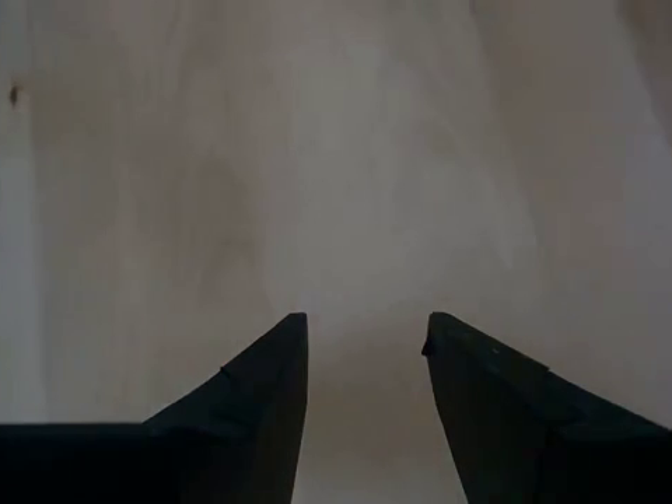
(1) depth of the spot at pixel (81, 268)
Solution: 0.163 m
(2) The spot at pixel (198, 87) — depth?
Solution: 0.168 m
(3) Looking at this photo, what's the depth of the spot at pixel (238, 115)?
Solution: 0.163 m
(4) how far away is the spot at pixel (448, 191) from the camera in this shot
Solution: 0.145 m
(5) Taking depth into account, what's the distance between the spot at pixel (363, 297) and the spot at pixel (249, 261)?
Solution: 0.040 m
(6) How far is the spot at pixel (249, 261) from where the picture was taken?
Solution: 0.152 m
